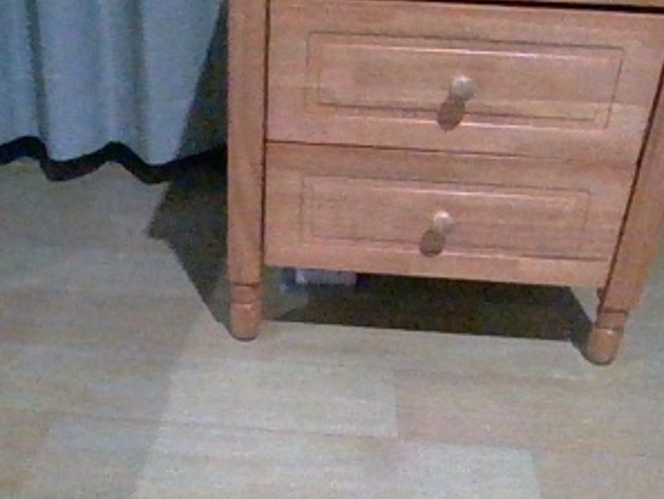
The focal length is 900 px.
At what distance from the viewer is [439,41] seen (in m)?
0.87

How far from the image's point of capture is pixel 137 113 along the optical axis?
124.8 centimetres

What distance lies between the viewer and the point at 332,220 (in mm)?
957

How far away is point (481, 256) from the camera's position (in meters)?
0.96

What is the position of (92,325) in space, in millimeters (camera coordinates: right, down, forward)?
(-286, 91, 1046)

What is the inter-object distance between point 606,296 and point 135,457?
521 mm

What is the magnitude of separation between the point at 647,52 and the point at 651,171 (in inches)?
4.53

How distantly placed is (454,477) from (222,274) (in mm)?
457

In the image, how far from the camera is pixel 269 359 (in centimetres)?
100.8

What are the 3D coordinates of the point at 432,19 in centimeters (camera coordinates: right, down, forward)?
(9.2, -21.2, 85.9)

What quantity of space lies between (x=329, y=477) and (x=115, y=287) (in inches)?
16.97

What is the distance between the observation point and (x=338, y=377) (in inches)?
38.80

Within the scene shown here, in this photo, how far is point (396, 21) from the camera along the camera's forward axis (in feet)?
2.83

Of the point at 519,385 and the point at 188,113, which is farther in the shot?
the point at 188,113

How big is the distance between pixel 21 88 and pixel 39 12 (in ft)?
0.46

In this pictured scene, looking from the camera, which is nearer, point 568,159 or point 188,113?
point 568,159

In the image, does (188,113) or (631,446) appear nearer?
(631,446)

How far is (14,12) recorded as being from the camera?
1.20 m

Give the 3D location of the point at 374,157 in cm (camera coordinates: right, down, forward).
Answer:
(4.2, -9.1, 92.4)

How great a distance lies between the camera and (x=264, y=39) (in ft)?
2.85

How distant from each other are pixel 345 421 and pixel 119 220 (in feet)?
1.78
